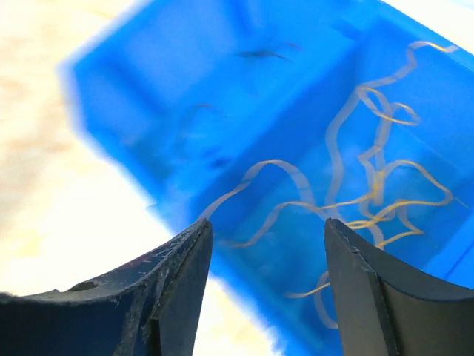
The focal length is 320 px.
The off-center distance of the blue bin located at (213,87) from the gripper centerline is 7.0 centimeters left.
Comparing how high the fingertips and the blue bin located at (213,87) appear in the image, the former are lower.
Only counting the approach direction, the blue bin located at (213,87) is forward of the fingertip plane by 24.1 centimeters.
